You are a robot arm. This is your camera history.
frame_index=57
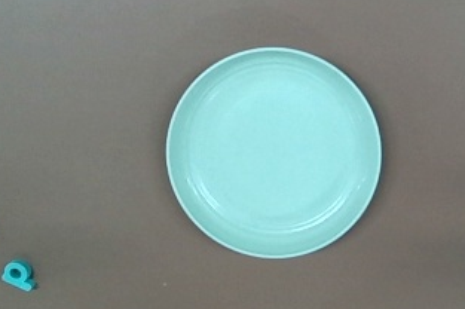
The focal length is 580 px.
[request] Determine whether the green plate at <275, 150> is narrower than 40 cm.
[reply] Yes
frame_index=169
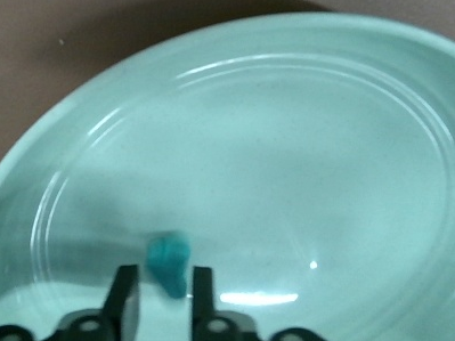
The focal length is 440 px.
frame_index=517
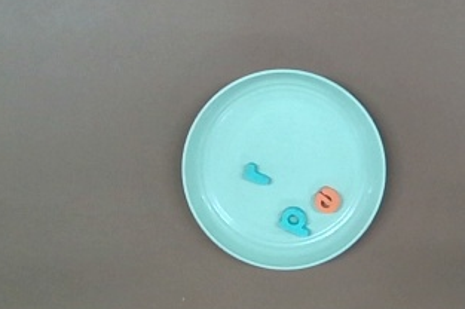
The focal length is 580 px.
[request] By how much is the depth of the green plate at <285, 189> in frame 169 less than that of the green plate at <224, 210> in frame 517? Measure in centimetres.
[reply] 43.1
